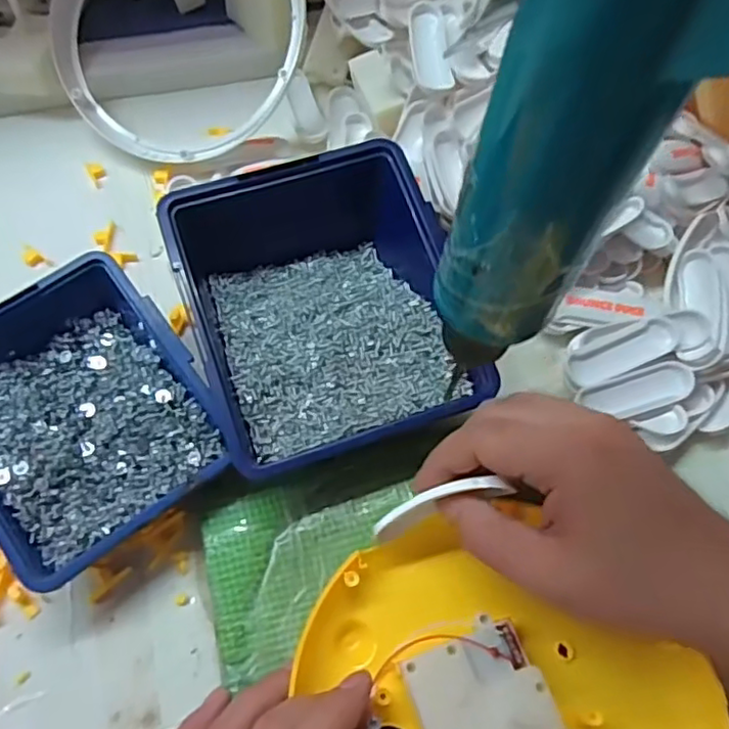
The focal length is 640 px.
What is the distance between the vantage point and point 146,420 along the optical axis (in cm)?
32.9

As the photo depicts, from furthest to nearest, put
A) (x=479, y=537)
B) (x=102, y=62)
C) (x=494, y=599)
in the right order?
(x=102, y=62)
(x=494, y=599)
(x=479, y=537)

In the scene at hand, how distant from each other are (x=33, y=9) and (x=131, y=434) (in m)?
0.34

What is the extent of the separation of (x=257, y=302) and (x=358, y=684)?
0.702 feet

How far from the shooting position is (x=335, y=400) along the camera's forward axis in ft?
1.10

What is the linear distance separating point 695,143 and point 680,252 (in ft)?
0.32

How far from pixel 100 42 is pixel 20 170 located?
0.374 ft

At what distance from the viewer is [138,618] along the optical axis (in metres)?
0.32

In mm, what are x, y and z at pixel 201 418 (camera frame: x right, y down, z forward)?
(-85, 28, 328)

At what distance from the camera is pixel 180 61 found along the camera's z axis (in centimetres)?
48.4

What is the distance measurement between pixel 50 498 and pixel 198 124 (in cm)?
29.3

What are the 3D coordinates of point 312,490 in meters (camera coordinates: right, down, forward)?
(-0.029, 0.068, 0.341)

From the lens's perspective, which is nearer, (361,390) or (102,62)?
(361,390)

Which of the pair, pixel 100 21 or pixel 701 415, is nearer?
pixel 701 415

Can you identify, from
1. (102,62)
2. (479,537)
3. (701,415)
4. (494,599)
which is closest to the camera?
(479,537)

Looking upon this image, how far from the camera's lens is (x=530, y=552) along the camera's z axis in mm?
273

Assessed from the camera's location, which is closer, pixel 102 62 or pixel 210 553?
pixel 210 553

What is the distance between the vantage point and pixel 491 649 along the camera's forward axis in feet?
0.93

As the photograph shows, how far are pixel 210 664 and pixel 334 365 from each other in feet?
0.54

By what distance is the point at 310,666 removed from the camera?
0.28 metres

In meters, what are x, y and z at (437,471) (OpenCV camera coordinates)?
(0.033, 0.049, 0.293)

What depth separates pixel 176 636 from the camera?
0.32 metres

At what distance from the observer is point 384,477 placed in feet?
1.13
